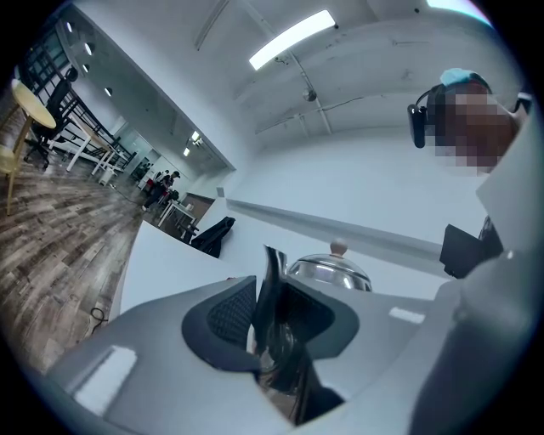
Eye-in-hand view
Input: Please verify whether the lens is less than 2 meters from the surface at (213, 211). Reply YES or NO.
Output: NO
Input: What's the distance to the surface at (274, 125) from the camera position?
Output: 2.17 meters
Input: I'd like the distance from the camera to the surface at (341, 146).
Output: 1.44 meters
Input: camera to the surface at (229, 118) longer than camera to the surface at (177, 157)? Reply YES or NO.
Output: NO
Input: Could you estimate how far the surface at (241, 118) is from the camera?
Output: 2.33 meters
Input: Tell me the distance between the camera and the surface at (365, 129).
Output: 1.36 meters
